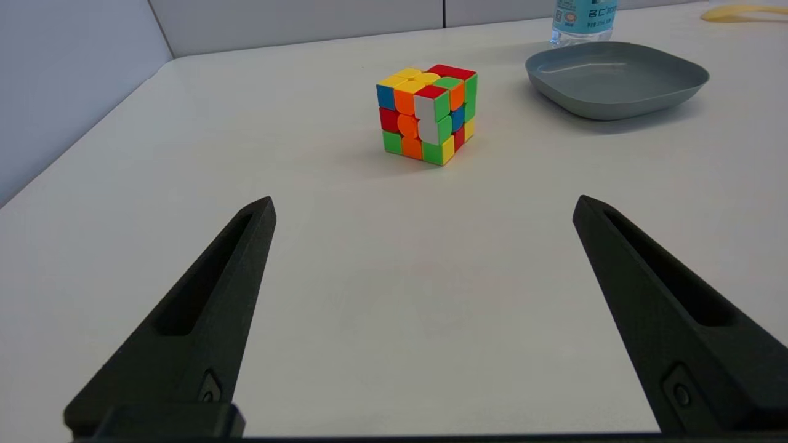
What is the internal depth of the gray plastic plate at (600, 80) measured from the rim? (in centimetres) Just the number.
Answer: 2
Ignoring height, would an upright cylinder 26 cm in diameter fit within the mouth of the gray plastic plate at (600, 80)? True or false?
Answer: false
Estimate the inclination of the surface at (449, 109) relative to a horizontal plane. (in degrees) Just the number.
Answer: 89
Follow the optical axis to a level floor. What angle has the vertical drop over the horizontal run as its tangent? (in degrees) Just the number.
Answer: 41
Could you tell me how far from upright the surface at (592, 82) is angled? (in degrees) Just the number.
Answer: 87
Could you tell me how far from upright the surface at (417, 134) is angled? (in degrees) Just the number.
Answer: 1
